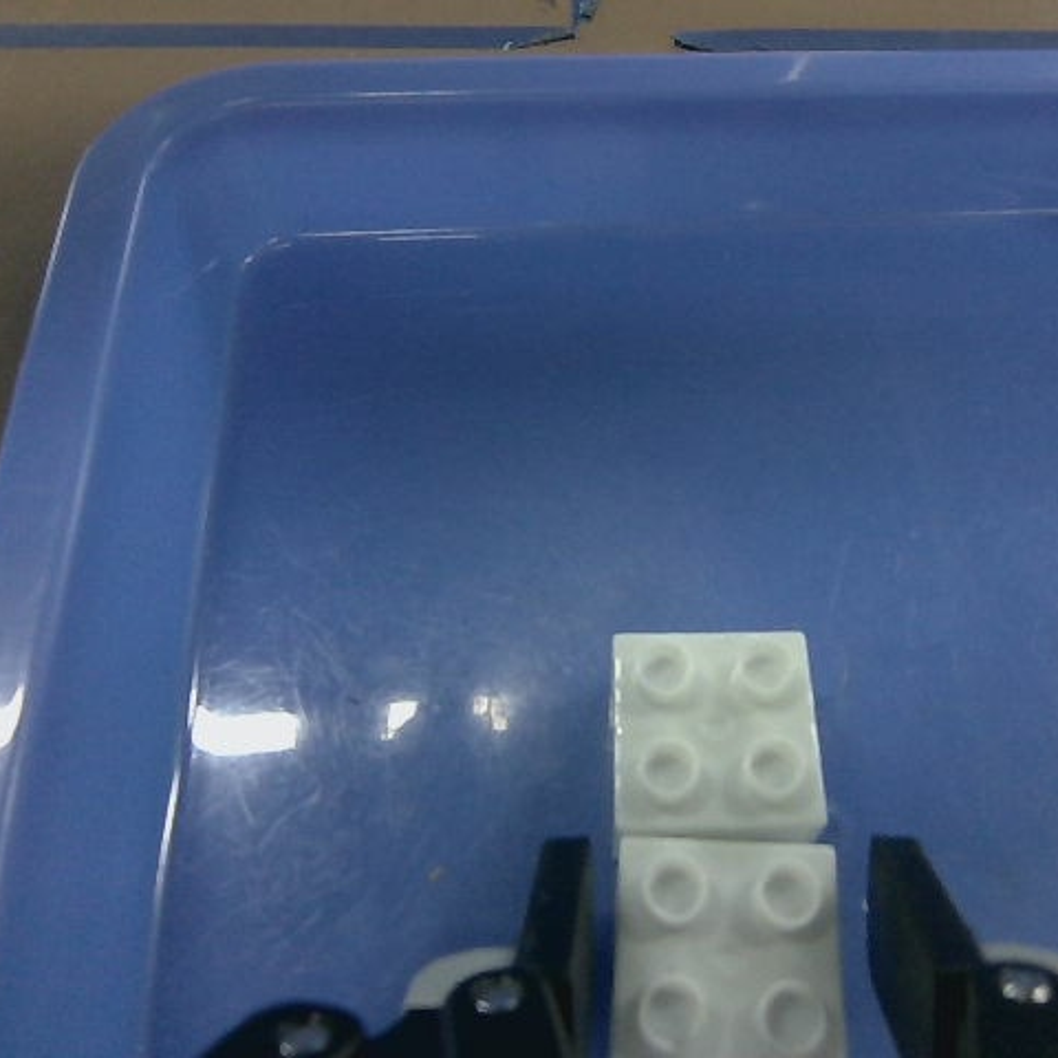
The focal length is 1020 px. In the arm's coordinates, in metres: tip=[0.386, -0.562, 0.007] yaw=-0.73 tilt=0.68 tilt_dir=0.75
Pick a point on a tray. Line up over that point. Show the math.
Tray: at (441, 375)
Going straight down, the gripper lands at: (732, 905)
Gap right in the image ≈ -0.057 m
Gap up in the image ≈ 0.109 m
Image right, in the arm's axes = (cos(yaw), sin(yaw)) = (cos(-0.73), sin(-0.73)) = (0.745, -0.667)
Image up, in the arm's axes = (-sin(yaw), cos(yaw)) = (0.667, 0.745)
Move = gap right × image right + gap up × image up = -0.057 × (0.745, -0.667) + 0.109 × (0.667, 0.745) = (0.030, 0.119) m
New position = tip + move = (0.386, -0.562) + (0.030, 0.119) = (0.416, -0.443) m
Distance to move = √(0.030² + 0.119²) = 0.123 m
Lined up already (within 0.02 m)? 0.123 ≥ 0.02, so no
